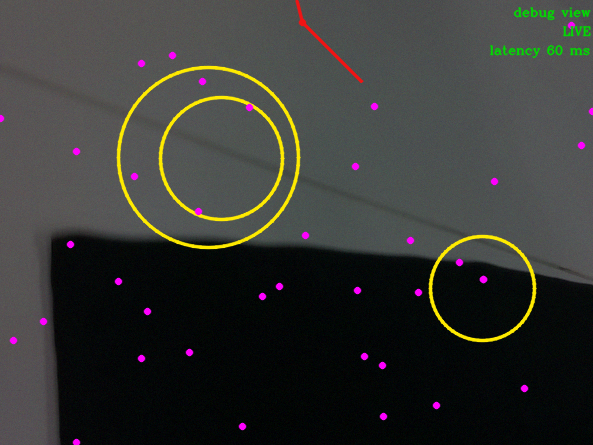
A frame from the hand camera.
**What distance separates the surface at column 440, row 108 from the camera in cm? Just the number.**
48.3

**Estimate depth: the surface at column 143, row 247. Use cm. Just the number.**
24.8

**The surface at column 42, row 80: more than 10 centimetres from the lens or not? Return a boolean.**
true

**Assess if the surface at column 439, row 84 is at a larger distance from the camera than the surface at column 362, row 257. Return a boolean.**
true

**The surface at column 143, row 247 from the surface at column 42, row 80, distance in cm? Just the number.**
9.4

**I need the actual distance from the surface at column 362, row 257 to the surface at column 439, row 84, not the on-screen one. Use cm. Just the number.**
24.5

